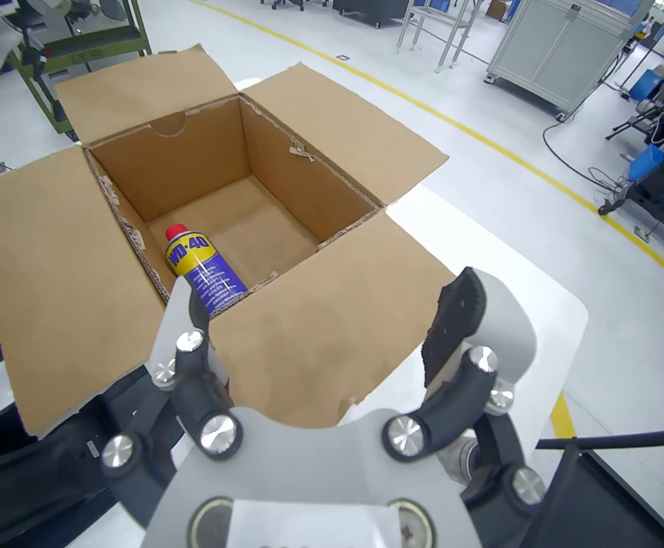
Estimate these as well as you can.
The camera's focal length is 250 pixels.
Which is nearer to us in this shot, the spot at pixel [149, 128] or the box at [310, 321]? box at [310, 321]
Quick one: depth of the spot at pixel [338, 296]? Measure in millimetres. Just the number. 218
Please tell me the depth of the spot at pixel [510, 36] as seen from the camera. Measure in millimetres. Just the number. 2193
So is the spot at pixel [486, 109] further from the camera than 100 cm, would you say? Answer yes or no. Yes
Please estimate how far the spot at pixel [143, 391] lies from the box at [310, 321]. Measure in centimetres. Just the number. 65.3
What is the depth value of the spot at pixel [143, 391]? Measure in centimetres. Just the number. 60.8
